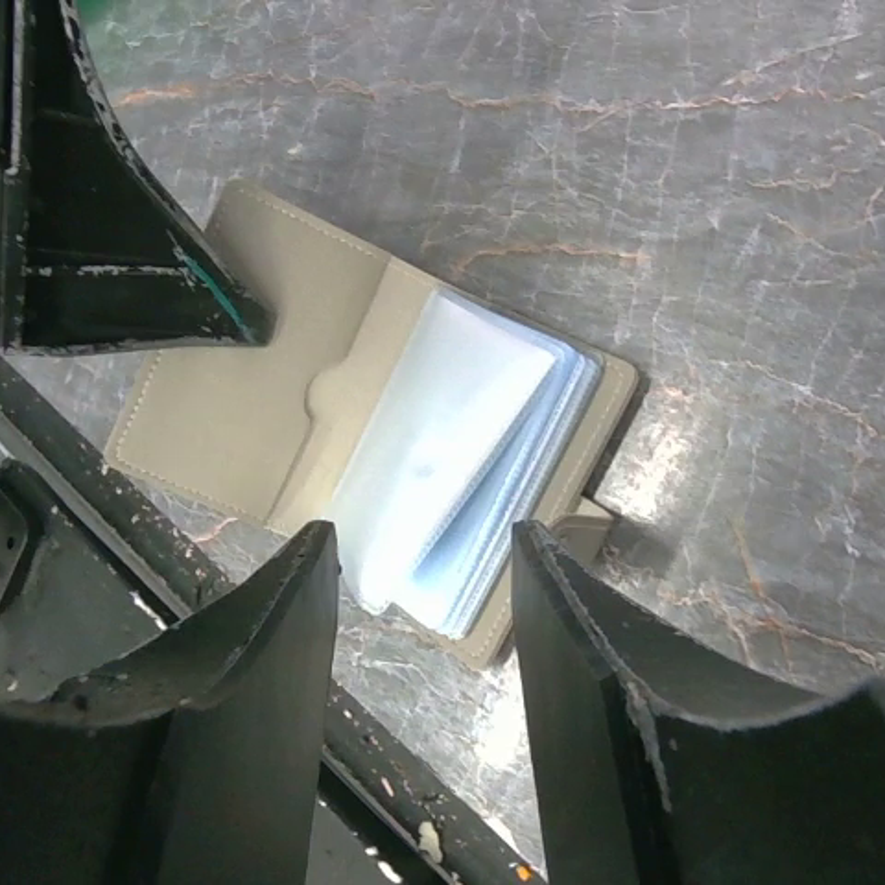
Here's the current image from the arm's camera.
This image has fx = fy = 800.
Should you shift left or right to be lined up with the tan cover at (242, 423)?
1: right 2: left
2: left
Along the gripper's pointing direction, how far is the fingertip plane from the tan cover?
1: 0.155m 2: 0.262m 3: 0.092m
3: 0.092m
